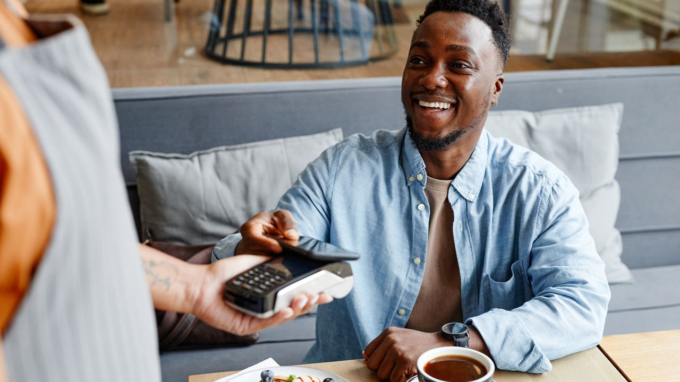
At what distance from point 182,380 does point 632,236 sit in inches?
57.4

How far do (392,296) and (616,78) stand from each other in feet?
4.17

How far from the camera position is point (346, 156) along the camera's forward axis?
52.5 inches

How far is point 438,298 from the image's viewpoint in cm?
127

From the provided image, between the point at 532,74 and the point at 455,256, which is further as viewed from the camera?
the point at 532,74

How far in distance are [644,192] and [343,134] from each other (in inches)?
38.8

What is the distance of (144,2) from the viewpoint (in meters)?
2.36

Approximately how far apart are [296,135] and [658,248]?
123cm

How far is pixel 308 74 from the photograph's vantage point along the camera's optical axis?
7.99 feet

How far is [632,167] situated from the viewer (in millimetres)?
2121

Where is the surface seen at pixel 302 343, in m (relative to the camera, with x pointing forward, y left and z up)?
(1.75, 0.10, -0.40)

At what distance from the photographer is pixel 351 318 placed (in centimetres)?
129

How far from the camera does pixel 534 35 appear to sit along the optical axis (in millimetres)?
2750

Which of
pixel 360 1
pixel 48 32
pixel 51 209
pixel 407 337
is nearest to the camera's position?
pixel 51 209

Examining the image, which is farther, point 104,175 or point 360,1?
point 360,1

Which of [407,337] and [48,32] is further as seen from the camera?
[407,337]

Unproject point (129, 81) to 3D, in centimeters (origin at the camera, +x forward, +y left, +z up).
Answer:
(235, 74, 38)

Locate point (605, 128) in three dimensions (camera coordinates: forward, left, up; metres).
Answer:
(1.96, -0.78, 0.18)

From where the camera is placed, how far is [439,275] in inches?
50.3

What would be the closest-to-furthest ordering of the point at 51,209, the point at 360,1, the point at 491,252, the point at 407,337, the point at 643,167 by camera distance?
1. the point at 51,209
2. the point at 407,337
3. the point at 491,252
4. the point at 643,167
5. the point at 360,1

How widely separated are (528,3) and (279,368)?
222 centimetres

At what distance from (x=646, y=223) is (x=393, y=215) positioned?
48.2 inches

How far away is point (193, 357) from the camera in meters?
1.66
